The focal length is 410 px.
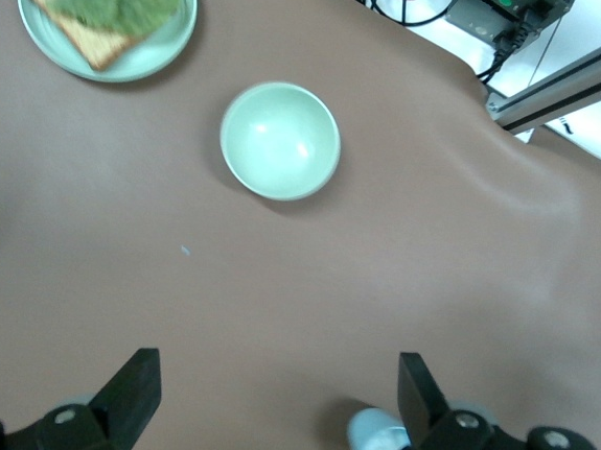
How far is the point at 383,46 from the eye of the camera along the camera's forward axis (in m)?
0.541

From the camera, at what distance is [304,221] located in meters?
0.513

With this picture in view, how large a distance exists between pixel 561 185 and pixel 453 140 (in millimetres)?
175

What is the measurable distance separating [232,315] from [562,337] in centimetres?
45.4

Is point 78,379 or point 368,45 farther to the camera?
point 368,45

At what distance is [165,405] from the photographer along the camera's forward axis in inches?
18.83

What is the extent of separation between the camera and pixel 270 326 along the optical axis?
1.642 feet

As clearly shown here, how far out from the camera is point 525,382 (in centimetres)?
54.5

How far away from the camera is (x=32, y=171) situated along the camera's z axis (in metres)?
0.471

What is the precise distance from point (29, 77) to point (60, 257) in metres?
0.216

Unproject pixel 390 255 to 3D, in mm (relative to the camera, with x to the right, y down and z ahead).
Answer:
(117, 39, 527)

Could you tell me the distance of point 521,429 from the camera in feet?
1.770

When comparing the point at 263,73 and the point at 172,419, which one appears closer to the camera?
the point at 172,419

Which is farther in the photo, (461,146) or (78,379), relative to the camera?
(461,146)

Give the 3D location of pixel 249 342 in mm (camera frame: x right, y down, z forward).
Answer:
(-62, 144, 496)

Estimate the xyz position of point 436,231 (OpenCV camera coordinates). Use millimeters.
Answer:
(181, 8, 538)

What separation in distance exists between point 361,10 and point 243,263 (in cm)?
37.2

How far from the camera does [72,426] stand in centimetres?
10.1

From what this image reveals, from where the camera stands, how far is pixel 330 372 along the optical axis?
508 mm

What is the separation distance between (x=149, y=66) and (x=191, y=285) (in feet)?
0.882

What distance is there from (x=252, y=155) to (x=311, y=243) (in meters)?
0.133
